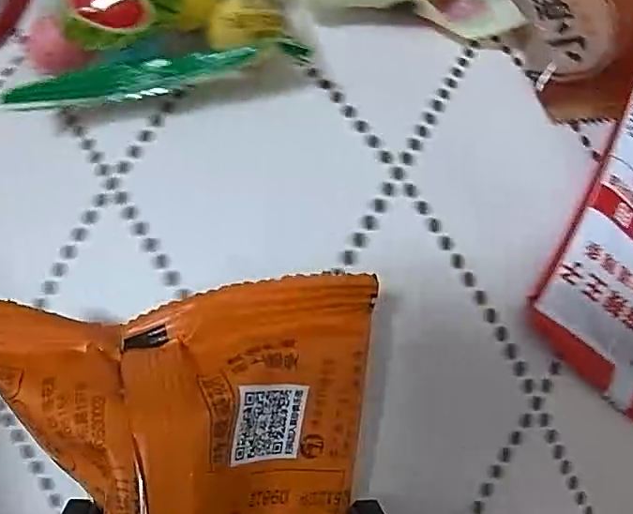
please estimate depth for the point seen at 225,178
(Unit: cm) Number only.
14.1
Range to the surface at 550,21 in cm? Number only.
15.0
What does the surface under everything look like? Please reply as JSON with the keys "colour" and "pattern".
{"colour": "white", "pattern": "diamonds made of dark dotted lines"}
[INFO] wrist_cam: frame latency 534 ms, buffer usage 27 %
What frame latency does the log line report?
The log line reports a frame latency of 534 ms.
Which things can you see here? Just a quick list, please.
Orange packet, red-and-white package, colourful clear bag with green edge, brownish package
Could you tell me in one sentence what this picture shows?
An orange packet with a QR code lies in the foreground on a white surface with a dotted diamond pattern, with other colourful packages around the edges.
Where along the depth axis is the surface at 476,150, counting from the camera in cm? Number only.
14.5
